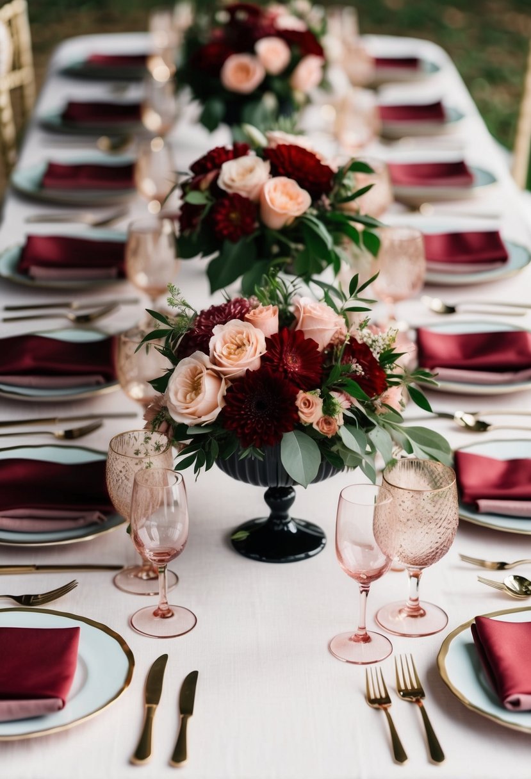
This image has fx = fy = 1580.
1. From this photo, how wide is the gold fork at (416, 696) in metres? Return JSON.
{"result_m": 0.02}
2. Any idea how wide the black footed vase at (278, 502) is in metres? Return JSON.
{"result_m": 0.15}
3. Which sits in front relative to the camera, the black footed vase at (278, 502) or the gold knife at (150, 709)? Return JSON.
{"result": "gold knife"}
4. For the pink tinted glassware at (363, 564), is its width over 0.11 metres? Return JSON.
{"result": false}
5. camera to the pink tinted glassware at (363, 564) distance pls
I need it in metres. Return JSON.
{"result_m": 1.66}
